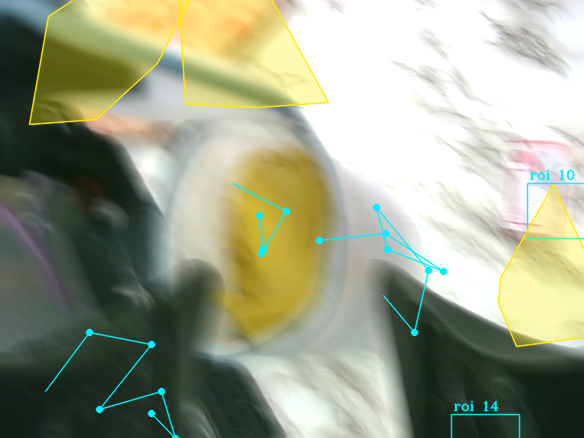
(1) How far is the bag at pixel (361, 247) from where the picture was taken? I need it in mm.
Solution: About 229 mm.
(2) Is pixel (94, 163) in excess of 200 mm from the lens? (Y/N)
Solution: Y.
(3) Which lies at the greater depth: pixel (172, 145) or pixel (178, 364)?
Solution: Pixel (172, 145).
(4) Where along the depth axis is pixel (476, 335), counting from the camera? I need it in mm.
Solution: About 77 mm.
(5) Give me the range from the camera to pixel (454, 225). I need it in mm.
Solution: About 320 mm.
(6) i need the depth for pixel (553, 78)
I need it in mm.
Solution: About 306 mm.
